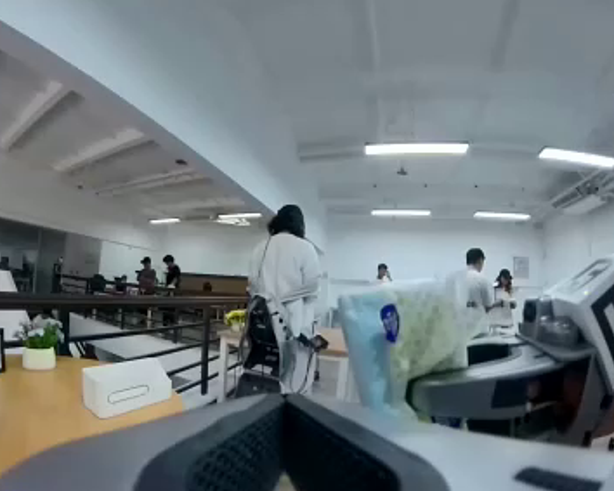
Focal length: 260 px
Weighing the spot at pixel (259, 94) against the spot at pixel (215, 144) for camera distance, the nearer is the spot at pixel (215, 144).
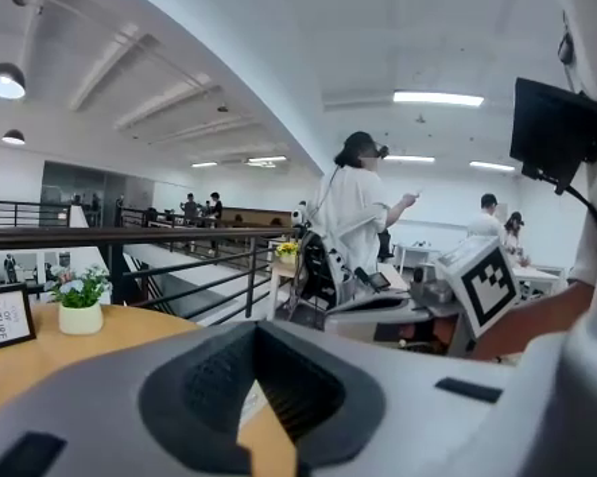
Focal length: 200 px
Weighing the spot at pixel (232, 136) against the spot at pixel (355, 90) for camera distance, the nearer is the spot at pixel (355, 90).
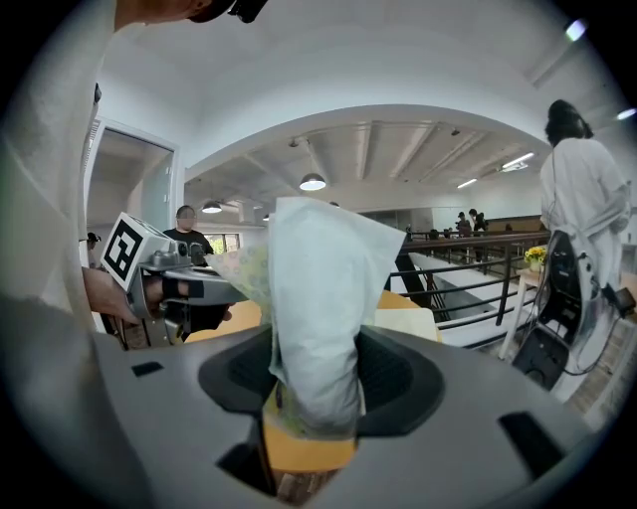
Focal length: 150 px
Weighing the spot at pixel (403, 194) against the spot at pixel (203, 177) for camera distance, the nearer is the spot at pixel (203, 177).
